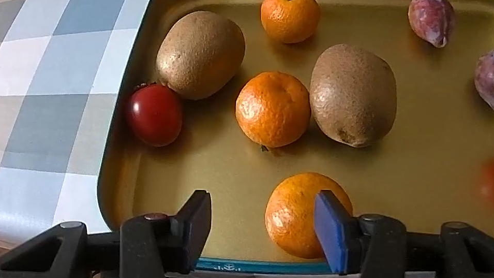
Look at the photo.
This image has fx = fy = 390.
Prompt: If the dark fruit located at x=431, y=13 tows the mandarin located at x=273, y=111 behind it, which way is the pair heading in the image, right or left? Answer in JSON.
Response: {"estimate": "right"}

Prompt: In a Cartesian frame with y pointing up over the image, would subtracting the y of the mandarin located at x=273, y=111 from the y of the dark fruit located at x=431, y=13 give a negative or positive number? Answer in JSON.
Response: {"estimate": "positive"}

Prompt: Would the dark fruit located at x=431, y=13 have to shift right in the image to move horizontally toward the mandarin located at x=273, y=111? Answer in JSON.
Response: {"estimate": "no"}

